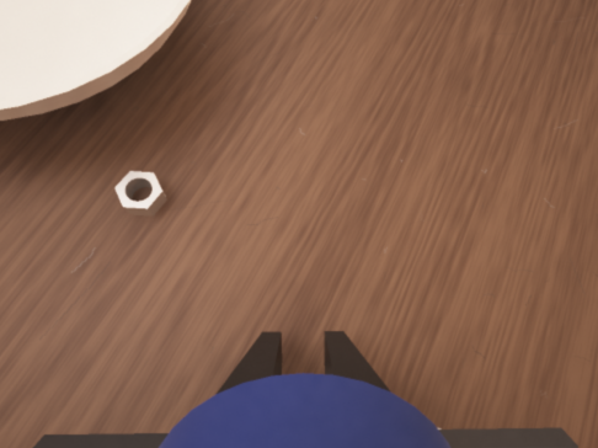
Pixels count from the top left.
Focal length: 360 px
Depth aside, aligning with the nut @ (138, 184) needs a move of 2.7 in to the left and 2.1 in up.
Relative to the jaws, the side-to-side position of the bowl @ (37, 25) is 4.9 in to the left.
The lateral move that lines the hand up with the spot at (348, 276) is 0.8 in to the right.
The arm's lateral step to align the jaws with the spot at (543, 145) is 4.9 in to the right.
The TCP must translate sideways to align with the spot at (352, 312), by 0.8 in to the right.
